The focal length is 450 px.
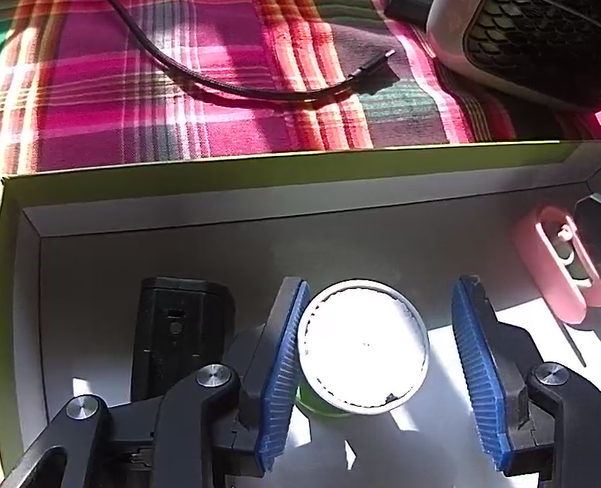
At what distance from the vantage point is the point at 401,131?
0.584ft

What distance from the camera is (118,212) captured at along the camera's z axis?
12.9 cm

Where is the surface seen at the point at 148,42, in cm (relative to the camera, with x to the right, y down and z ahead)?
(-6.8, -8.2, 17.1)

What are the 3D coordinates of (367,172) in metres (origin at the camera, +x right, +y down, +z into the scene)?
(0.021, -0.022, 0.137)

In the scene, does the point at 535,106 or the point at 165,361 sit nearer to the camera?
the point at 165,361

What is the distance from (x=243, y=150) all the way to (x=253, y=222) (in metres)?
0.029

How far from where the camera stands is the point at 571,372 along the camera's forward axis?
74 millimetres

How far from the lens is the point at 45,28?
0.168 meters

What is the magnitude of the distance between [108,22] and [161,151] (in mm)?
81

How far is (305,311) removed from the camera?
0.108m

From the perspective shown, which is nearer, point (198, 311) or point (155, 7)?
point (198, 311)

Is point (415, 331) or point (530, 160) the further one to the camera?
point (530, 160)

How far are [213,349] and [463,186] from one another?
0.107 metres

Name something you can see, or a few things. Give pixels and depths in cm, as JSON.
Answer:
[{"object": "pink clip", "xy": [555, 262], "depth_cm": 14.5}, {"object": "white lid", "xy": [365, 352], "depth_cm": 10.6}, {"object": "black block", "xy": [182, 326], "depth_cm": 11.2}]

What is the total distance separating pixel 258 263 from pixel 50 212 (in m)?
0.068

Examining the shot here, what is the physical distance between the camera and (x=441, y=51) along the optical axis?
0.619ft

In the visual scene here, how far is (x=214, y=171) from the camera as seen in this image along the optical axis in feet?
0.400

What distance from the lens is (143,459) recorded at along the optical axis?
0.076 m
